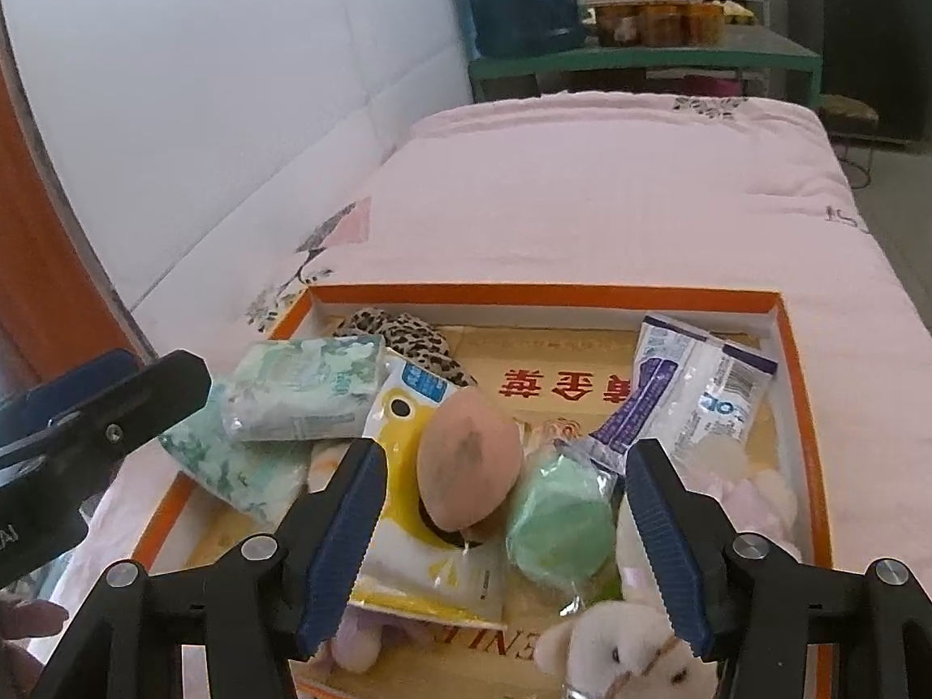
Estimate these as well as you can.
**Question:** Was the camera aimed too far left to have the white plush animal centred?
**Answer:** yes

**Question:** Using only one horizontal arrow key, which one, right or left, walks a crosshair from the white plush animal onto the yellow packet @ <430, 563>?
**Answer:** left

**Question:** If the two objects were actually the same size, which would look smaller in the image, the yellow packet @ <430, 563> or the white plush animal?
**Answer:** the yellow packet

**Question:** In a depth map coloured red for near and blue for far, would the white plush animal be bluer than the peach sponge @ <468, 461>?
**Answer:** no

